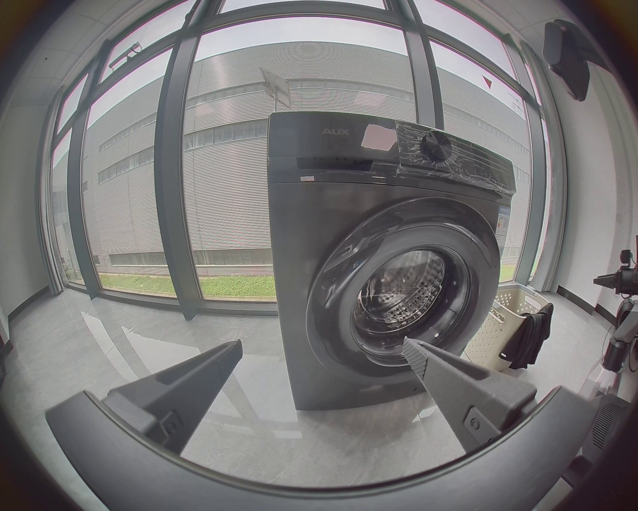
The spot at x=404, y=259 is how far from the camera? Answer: 35.7 cm
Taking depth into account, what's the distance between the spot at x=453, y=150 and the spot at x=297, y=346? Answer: 52.2 cm
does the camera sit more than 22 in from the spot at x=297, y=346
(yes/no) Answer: no
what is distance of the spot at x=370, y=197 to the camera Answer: 26.9 cm
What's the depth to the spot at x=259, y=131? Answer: 76.8 cm
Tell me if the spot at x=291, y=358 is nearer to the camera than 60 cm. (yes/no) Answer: yes
